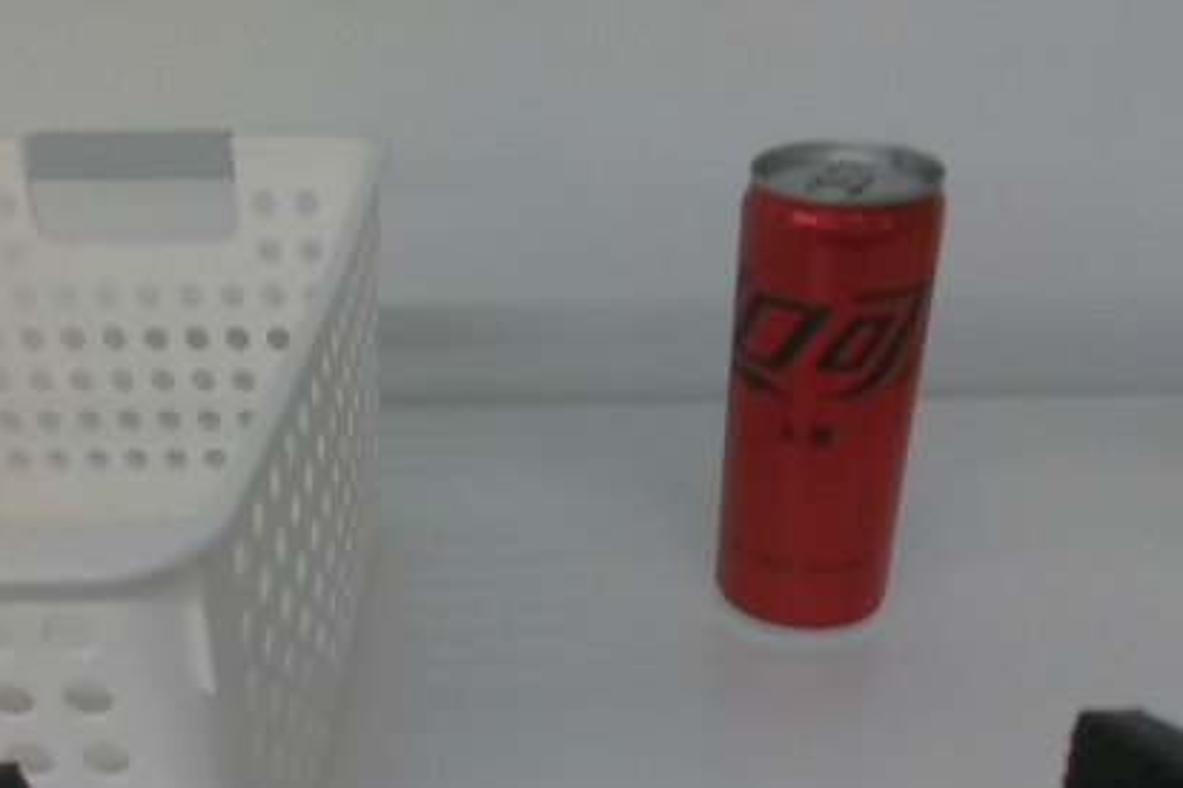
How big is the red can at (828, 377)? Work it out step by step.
True size ≈ 14.9 cm
Edge pixels: (808, 624), (848, 145)
Size in pixels = √((848 - 808)² + (624 - 145)²) = 481 px
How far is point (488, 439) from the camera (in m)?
0.555
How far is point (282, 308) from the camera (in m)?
0.451
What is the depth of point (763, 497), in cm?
40.3
